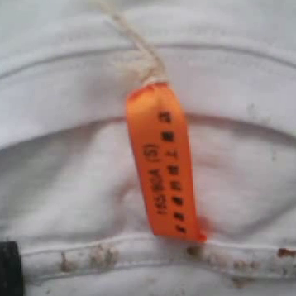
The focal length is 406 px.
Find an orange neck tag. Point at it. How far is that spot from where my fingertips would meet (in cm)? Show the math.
Where the fingertips would meet: at (183, 272), depth ≈ 12.0 cm
Orange neck tag: at (162, 162), depth ≈ 9.6 cm
Forward = object depth − fingertip depth = 9.6 − 12.0 = -2.4 cm
Right of the fingertips ≈ -0.5 cm
Down from the fingertips ≈ -3.2 cm
Total distance = √(forward² + right² + down²) = √((-2.4)² + (-0.5)² + (-3.2)²) = 4.0 cm
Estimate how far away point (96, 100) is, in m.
0.110
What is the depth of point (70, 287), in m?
0.126
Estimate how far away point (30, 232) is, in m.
0.121
